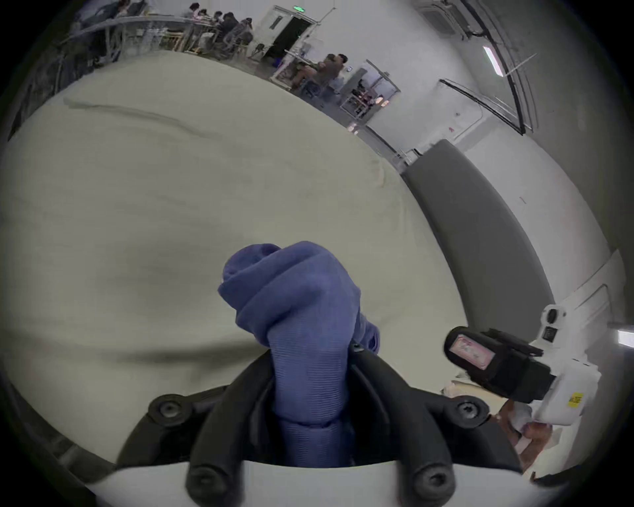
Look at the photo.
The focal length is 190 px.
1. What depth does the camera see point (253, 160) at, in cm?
34.0
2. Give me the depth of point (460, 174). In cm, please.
93.6
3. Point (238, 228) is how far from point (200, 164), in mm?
143
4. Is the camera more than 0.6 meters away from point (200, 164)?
nope
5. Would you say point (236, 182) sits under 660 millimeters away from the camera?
yep
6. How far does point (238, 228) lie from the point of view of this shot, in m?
0.250
